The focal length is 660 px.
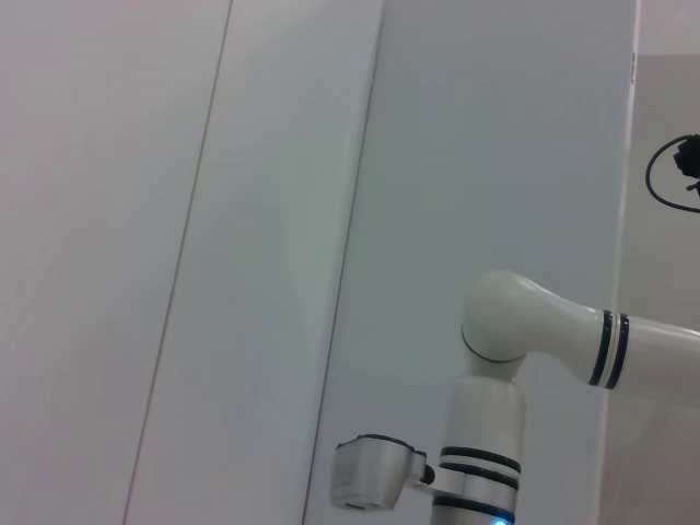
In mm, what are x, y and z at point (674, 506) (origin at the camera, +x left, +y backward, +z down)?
(-846, -1713, 617)

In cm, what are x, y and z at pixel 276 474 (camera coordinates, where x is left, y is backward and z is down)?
(8.9, -89.8, 28.0)

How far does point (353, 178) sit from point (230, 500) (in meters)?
0.51

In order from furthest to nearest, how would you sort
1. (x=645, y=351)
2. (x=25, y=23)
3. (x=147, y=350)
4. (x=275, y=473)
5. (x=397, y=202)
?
1. (x=397, y=202)
2. (x=275, y=473)
3. (x=147, y=350)
4. (x=645, y=351)
5. (x=25, y=23)

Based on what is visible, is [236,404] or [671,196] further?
[671,196]

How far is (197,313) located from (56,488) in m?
0.22

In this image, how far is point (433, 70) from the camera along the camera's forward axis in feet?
3.44

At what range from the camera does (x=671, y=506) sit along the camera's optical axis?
67.53 inches

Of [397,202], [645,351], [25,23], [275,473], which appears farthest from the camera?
[397,202]

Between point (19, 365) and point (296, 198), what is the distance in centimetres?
44.9

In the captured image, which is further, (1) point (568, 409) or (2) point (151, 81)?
(1) point (568, 409)

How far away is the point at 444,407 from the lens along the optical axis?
940mm

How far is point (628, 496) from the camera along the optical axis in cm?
175.2

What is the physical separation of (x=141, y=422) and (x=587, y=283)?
1.956 ft

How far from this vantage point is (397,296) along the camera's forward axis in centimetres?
99.7

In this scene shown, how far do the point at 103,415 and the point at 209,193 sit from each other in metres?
0.25

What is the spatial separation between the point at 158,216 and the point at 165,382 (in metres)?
0.17

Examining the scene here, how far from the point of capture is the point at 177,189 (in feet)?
2.17

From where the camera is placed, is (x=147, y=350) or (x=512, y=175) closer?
(x=147, y=350)

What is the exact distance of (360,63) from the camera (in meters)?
1.04

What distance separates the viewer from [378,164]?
1051 millimetres

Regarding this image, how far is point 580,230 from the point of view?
3.012ft

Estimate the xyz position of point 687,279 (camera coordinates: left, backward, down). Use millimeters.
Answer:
(-920, -1795, 37)
